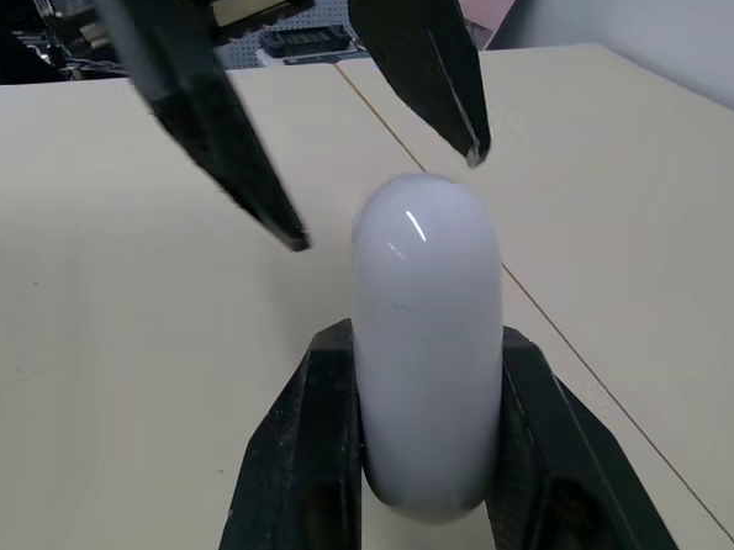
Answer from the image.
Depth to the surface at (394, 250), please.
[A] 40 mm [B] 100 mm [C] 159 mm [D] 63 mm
D
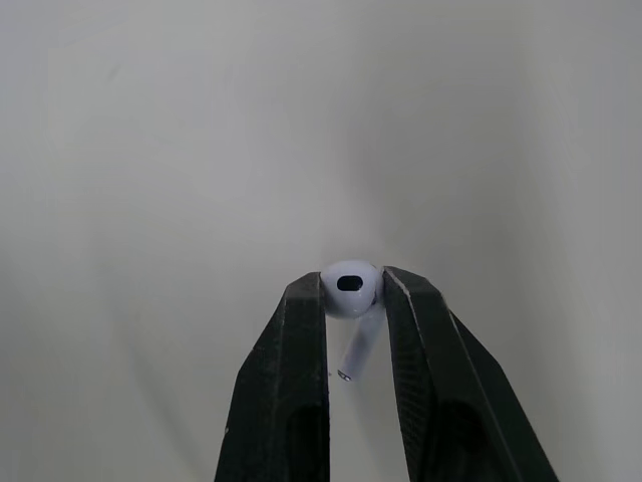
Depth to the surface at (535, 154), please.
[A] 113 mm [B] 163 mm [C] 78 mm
A
